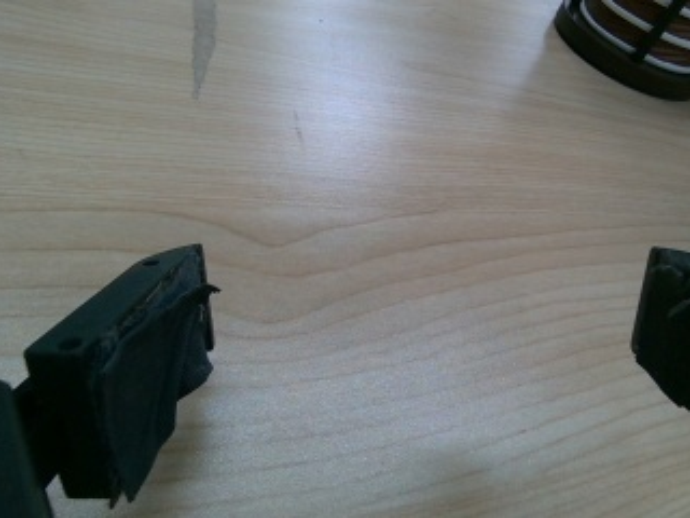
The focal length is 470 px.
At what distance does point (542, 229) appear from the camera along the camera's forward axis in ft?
0.562

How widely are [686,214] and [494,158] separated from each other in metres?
0.095

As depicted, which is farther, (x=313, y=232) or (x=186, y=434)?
(x=313, y=232)

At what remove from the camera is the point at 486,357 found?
0.132m

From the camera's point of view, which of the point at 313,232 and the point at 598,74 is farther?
the point at 598,74

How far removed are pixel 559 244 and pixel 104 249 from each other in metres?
0.148

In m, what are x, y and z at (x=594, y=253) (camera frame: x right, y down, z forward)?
(0.094, -0.002, 0.170)

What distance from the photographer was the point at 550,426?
123mm

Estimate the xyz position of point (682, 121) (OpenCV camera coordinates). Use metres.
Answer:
(0.197, -0.080, 0.259)

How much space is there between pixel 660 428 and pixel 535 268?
0.197 ft

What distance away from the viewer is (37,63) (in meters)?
0.164

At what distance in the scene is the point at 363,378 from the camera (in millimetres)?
120

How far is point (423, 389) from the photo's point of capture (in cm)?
12.2

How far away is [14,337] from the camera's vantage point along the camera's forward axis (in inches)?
4.27

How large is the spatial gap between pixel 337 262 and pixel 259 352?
3.7 cm

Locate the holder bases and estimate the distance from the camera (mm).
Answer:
(626,63), 262 mm

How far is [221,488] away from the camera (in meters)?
0.099

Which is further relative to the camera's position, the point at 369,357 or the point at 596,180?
the point at 596,180
